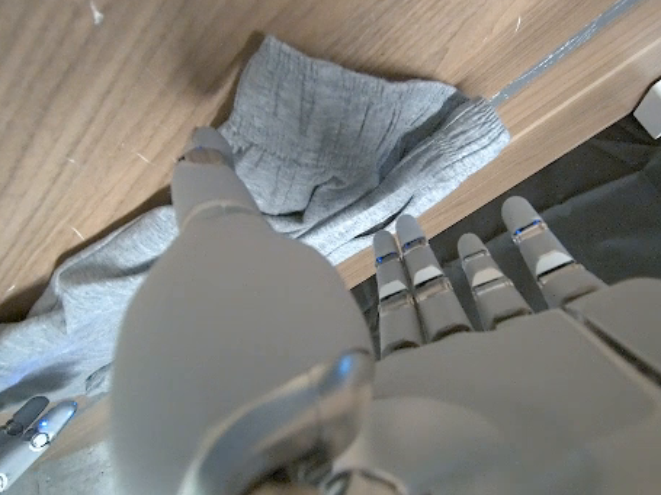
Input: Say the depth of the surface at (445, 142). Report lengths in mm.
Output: 210
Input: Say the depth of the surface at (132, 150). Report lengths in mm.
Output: 171
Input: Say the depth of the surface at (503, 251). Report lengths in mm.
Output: 476
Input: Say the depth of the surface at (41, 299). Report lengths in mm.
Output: 235
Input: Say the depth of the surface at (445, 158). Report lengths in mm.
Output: 213
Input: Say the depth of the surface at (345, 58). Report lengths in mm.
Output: 172
